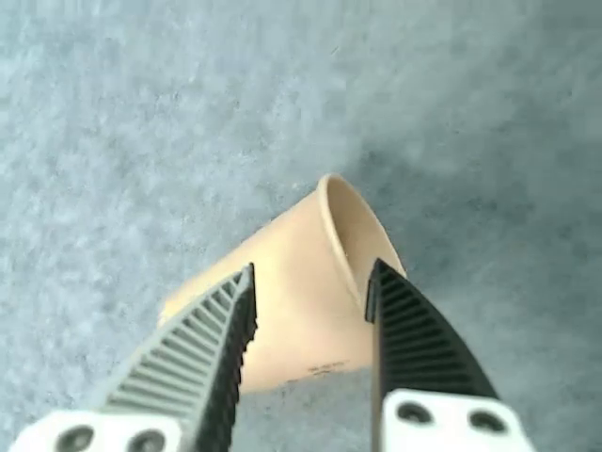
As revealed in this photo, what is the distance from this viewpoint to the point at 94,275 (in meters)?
0.23

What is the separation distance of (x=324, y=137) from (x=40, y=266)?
172 millimetres

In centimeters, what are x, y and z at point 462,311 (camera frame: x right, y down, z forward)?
(7.2, 3.7, 18.8)

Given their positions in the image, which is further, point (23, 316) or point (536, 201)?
point (23, 316)

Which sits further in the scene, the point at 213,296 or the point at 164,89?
the point at 164,89

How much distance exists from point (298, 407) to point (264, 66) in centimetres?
16.6

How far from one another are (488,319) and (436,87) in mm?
105

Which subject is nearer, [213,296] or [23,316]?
[213,296]

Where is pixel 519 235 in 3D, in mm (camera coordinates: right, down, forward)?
(95, 4, 184)

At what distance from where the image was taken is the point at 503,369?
0.610 ft

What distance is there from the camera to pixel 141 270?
225 millimetres

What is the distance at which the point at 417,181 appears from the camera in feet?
0.63

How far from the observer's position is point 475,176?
187mm

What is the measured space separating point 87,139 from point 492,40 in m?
0.20

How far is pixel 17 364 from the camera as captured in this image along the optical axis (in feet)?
0.80

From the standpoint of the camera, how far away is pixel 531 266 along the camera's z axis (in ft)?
0.60

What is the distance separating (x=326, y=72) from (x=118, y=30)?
0.366ft

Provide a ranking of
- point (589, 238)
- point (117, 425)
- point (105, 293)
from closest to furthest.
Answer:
point (117, 425) < point (589, 238) < point (105, 293)

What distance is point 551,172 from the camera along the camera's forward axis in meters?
0.18

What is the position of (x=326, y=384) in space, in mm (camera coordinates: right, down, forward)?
(13, 75, 205)

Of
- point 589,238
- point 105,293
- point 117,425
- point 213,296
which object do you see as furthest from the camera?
point 105,293

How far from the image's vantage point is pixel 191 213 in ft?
0.71

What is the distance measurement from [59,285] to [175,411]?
19.0 cm
